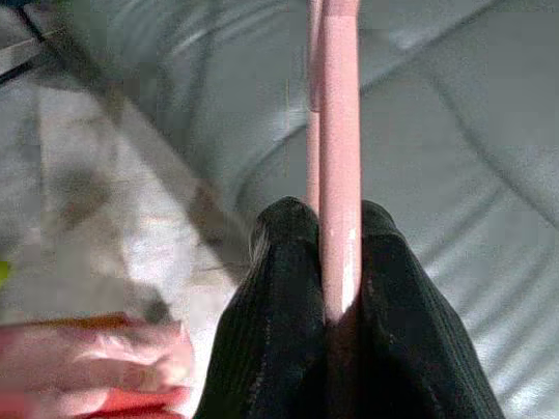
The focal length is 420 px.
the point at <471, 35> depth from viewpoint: 49.1 cm
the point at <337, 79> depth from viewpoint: 7.5 cm
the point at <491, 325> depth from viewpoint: 34.1 cm
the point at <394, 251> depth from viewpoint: 7.0 cm
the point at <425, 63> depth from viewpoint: 46.3 cm
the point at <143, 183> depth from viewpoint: 85.7 cm
